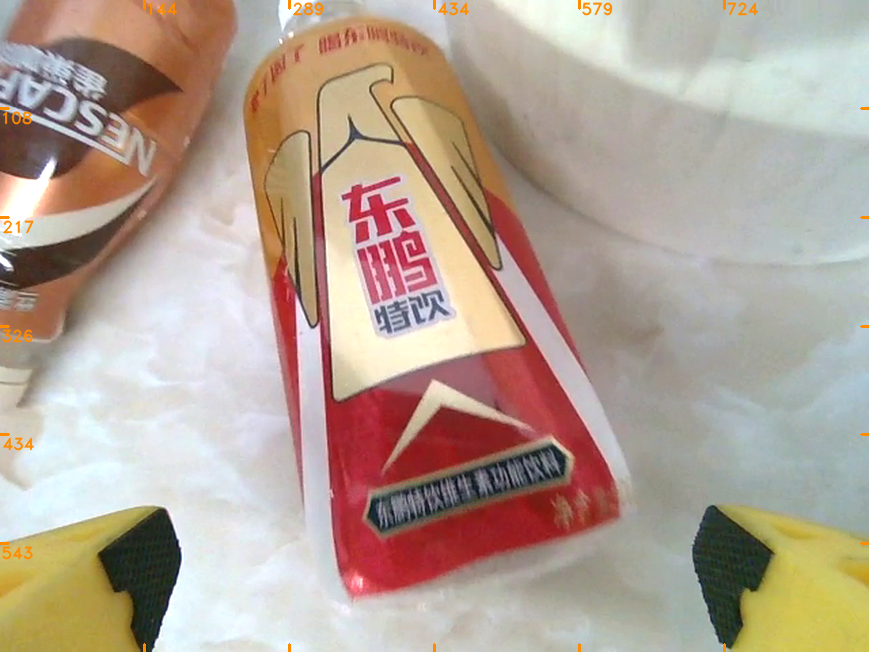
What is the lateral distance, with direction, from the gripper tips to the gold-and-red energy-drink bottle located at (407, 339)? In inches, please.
0.2 in left

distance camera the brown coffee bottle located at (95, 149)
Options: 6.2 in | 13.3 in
6.2 in

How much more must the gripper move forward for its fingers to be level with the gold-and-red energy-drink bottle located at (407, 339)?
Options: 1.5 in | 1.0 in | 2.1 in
1.0 in

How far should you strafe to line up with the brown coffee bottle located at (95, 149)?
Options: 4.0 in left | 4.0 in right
4.0 in left

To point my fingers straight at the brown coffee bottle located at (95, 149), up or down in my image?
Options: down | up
up

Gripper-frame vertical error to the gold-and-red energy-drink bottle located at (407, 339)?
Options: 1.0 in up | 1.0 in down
1.0 in up

